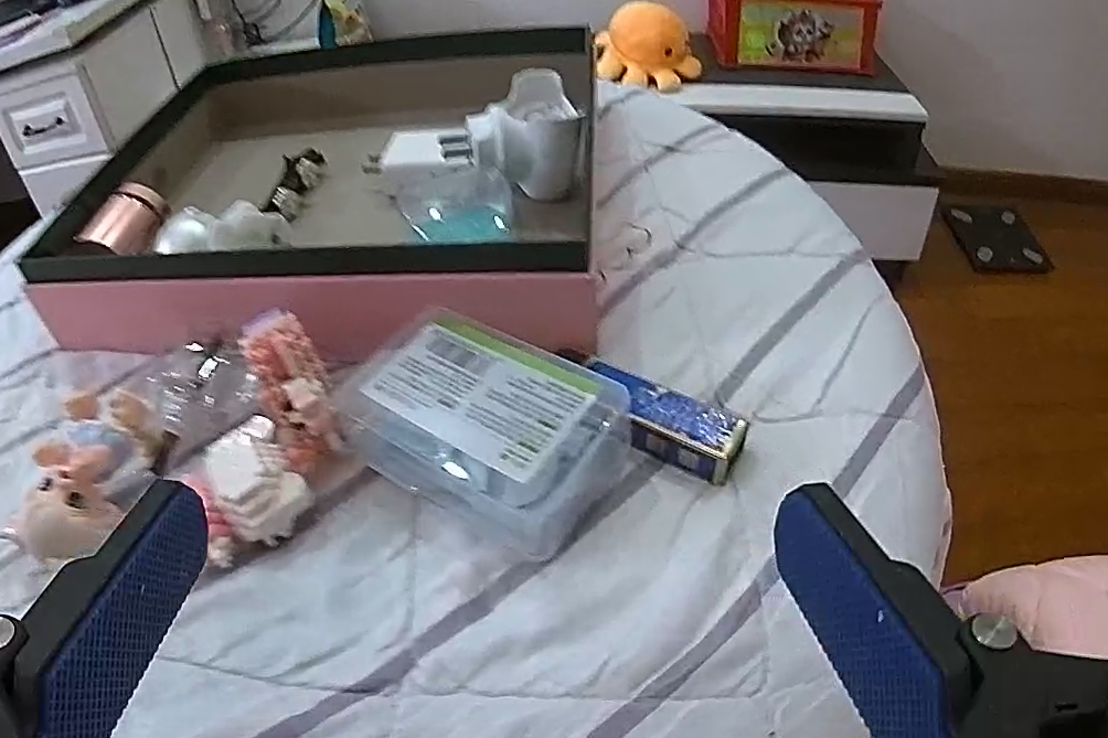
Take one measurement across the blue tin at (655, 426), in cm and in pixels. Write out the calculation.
Actual size ≈ 2.4 cm
Opposite edges: (645, 454), (670, 389)
Apparent size = √((670 - 645)² + (454 - 389)²) = 70 px
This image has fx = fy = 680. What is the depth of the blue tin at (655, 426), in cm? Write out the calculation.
Distance = focal length · actual size / apparent size = 680 · 2.4 / 70 = 23.3 cm
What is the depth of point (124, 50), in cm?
111.3
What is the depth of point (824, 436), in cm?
22.4
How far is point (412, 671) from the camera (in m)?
0.181
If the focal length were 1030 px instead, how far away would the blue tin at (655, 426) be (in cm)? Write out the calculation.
Distance = focal length · actual size / apparent size = 1030 · 2.4 / 70 = 35.3 cm
